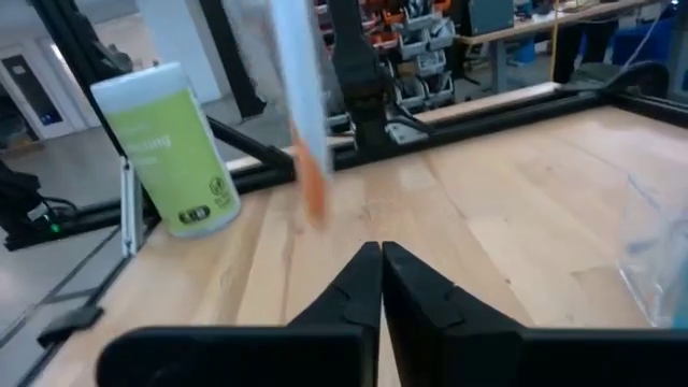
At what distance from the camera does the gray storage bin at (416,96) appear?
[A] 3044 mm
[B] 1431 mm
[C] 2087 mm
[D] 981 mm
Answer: [C] 2087 mm
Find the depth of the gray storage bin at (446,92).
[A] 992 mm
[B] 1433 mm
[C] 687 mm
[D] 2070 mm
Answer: [D] 2070 mm
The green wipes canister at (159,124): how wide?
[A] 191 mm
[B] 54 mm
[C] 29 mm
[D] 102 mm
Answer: [D] 102 mm
